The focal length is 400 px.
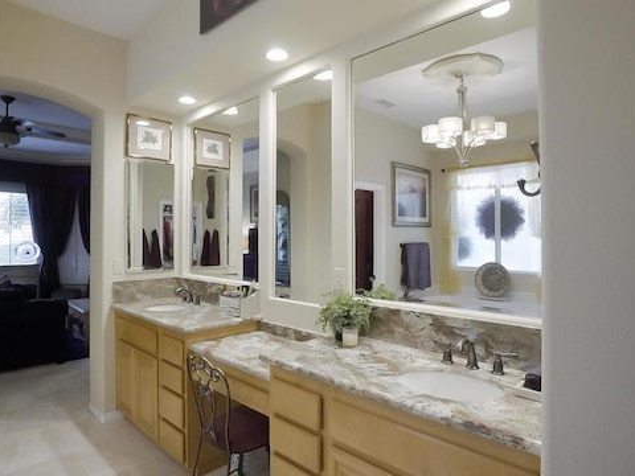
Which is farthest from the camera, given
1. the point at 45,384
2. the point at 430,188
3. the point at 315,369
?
the point at 45,384

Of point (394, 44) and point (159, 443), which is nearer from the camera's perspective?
point (394, 44)

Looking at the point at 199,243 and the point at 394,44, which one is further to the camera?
the point at 199,243

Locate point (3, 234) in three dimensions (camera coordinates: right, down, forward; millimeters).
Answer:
(-5467, -57, 6892)

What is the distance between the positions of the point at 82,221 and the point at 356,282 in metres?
7.05

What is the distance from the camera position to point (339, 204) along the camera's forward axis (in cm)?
217

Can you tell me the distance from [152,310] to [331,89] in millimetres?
2036

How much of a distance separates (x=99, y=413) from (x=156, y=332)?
1.14m

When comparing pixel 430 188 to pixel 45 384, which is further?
pixel 45 384

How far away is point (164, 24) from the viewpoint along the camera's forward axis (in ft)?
9.04

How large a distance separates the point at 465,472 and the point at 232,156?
2610 millimetres

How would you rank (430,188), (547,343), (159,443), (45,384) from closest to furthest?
(547,343) → (430,188) → (159,443) → (45,384)

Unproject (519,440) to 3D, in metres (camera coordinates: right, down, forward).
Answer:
(0.51, 0.51, 1.01)

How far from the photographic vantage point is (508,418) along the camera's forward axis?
112cm

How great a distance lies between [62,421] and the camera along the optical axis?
307 cm

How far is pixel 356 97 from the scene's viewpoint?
7.01 ft

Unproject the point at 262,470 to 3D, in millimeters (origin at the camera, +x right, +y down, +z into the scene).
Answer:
(-336, 1414, 2430)

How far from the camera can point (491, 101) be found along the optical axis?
5.56ft

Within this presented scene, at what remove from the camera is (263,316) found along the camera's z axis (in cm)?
261

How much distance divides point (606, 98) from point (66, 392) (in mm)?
4382

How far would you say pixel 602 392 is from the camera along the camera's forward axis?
743 millimetres

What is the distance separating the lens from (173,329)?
240 centimetres

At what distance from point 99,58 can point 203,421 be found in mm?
2839
